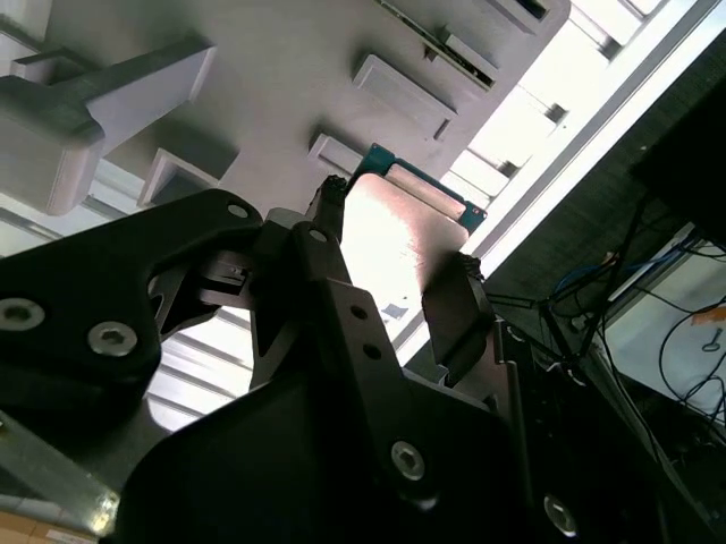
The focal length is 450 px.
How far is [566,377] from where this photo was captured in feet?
0.355

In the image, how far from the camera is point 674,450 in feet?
5.450

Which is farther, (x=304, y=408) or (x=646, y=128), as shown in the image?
(x=646, y=128)

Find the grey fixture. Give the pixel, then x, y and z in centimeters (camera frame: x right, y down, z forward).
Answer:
(284, 79), at (-4.1, -10.1, 23.9)

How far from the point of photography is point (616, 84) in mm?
244

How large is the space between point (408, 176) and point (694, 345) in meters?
1.500

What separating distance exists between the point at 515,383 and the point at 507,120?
7.92 inches

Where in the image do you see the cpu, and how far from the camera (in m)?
(399, 227), 0.143 m

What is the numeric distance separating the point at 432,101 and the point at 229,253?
0.168m

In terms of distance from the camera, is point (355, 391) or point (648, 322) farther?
point (648, 322)

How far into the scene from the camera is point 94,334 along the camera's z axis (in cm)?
6.4

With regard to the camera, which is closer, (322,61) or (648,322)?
(322,61)

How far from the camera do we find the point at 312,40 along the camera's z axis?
0.748 feet

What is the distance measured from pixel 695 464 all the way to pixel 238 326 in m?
1.956

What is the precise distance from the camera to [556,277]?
1.318 meters

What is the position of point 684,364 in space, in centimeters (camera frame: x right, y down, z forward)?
(96.3, 28.2, 132.4)

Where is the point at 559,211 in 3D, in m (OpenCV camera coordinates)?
(0.531, -0.157, 1.199)

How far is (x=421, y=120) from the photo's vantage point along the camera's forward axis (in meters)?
0.239

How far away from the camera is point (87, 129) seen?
0.401 ft
